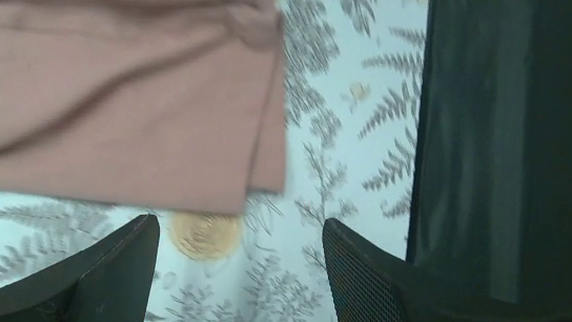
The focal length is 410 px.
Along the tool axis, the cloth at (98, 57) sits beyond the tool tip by 11.9 centimeters.
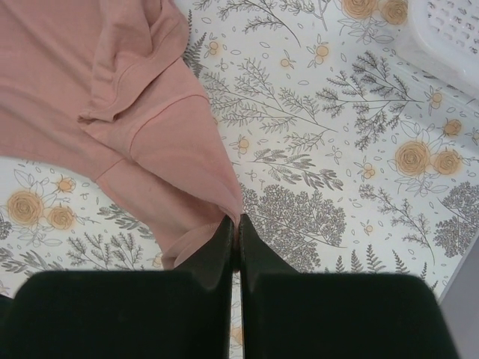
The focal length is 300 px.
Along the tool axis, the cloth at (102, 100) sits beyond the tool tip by 15.9 centimeters.
